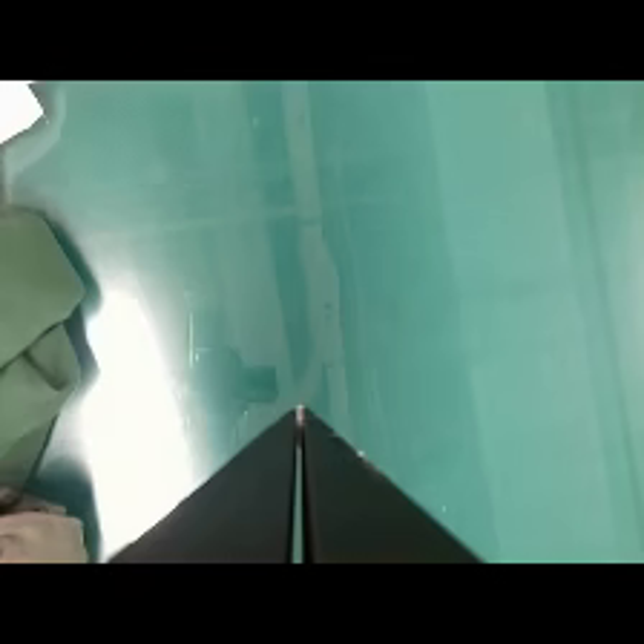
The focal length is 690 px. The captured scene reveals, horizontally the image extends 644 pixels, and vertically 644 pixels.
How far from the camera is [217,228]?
0.406 m

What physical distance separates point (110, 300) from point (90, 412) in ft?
0.217

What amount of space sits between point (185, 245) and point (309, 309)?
0.267ft

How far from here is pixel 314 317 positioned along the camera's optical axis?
40.9 cm

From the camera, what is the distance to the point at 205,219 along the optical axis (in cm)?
40.6

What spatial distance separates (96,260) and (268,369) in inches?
4.67

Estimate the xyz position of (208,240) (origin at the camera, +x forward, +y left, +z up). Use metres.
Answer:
(0.406, 0.054, 0.055)

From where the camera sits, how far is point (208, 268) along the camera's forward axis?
40.5cm

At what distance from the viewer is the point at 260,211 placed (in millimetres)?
408

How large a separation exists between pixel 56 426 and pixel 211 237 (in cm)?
14.2

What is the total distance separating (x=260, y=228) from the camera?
408 millimetres

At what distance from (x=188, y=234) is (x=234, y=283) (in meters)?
0.039

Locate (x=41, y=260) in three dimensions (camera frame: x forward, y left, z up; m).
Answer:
(0.362, 0.136, 0.038)

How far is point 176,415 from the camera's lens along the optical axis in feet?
1.326

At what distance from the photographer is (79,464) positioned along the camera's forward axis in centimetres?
39.9

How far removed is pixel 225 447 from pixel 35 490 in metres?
0.111

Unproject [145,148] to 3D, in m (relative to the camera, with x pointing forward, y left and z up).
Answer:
(0.405, 0.091, 0.109)

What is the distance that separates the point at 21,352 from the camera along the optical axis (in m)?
0.342
